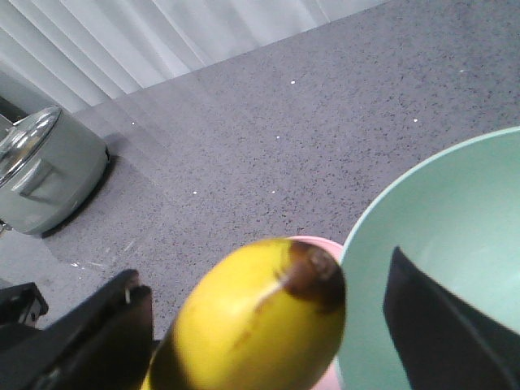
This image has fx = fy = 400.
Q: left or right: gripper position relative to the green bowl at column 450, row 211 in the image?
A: left
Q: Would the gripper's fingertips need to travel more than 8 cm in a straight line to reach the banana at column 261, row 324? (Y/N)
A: N
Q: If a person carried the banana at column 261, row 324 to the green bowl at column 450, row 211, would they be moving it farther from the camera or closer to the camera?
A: farther
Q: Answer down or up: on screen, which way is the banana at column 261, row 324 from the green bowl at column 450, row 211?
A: down
